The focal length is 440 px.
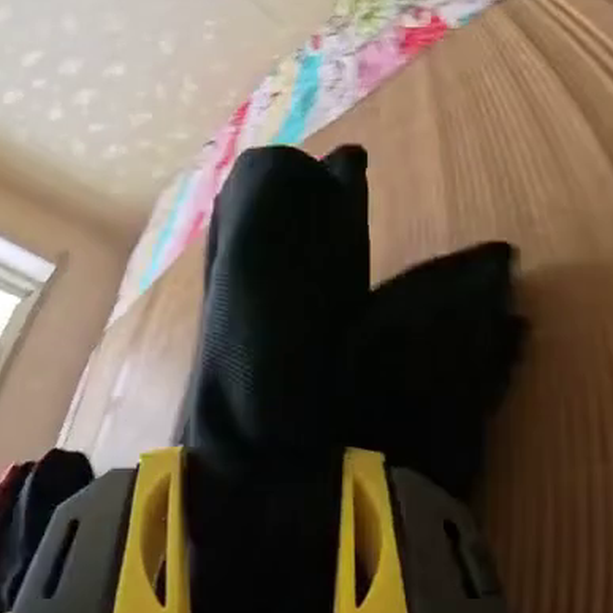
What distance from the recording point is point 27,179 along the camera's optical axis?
216.7cm

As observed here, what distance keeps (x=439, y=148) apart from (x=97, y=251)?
2.243 m

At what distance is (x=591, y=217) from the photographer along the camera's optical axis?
0.327 metres

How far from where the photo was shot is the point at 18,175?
2.138 m

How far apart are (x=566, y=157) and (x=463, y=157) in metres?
0.137

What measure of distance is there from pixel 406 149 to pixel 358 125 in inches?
8.89

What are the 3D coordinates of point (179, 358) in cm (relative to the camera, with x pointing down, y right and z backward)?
(9.5, -24.6, -84.4)

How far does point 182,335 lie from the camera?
2.946ft

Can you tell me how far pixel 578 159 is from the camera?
0.371 meters

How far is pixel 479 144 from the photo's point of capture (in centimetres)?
49.7

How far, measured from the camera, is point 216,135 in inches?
76.56

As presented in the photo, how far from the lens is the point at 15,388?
178.8cm

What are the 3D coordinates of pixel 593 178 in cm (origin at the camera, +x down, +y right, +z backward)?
(-12.6, 24.1, -34.7)

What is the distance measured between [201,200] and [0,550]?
1.202 metres

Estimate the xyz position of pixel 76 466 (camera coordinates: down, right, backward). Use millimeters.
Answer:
(297, -462, -769)

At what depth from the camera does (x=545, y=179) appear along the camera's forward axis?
15.30 inches
